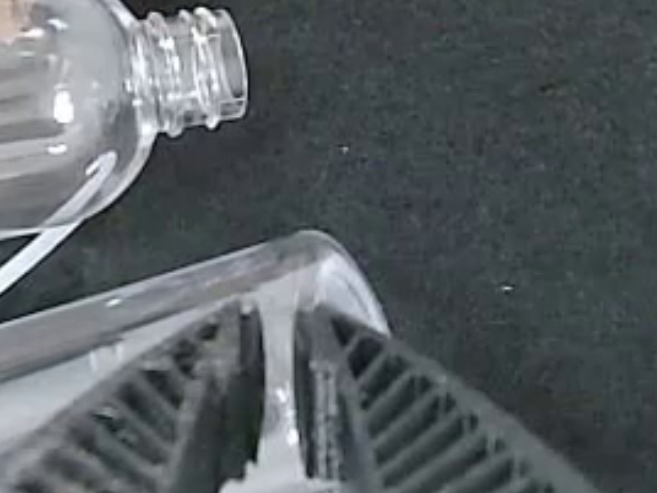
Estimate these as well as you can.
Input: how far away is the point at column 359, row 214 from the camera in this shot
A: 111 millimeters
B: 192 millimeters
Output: B
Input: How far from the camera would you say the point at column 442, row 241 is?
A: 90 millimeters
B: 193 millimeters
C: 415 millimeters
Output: B
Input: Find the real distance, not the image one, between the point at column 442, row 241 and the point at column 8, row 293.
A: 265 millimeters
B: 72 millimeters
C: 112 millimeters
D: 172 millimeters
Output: B
